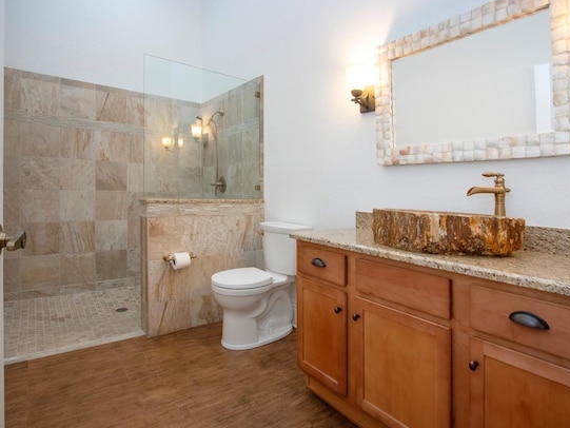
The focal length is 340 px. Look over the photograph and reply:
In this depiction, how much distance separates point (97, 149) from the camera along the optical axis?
3531 millimetres

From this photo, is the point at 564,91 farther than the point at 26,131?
No

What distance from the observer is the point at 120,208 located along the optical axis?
368 cm

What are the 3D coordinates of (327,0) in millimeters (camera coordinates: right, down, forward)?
(291, -1472, 2337)

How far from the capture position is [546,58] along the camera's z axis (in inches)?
53.1

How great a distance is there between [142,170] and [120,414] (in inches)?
108

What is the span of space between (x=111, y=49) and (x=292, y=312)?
327cm

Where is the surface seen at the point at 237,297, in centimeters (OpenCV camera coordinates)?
(-31, 55, 224)

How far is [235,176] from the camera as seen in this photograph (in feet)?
10.7

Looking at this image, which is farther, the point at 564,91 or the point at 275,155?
the point at 275,155

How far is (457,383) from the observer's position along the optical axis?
1.10 metres

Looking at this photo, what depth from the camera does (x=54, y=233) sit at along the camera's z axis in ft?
11.0

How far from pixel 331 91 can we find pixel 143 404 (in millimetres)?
2171

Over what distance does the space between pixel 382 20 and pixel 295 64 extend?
832mm

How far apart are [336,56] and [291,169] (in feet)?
2.89

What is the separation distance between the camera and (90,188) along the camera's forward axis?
3.51 m

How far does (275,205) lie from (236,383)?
1452mm

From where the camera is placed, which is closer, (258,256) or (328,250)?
(328,250)

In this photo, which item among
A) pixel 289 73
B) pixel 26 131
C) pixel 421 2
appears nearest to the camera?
pixel 421 2

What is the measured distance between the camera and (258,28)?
3.06m

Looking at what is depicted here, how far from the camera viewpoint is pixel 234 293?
7.30 ft

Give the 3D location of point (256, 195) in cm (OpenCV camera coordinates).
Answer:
(-26, -17, 311)

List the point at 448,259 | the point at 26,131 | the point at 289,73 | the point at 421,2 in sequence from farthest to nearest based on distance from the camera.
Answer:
the point at 26,131
the point at 289,73
the point at 421,2
the point at 448,259
